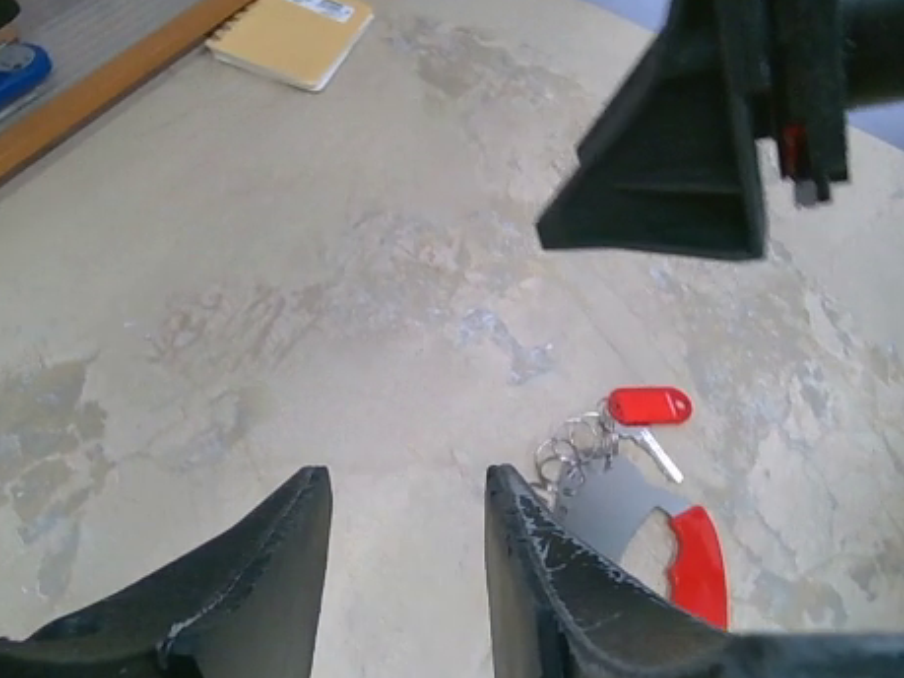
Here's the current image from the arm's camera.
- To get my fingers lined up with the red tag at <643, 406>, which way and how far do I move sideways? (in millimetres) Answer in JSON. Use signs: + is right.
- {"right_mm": 113}
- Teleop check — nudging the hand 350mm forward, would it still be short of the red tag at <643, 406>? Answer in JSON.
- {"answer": false}
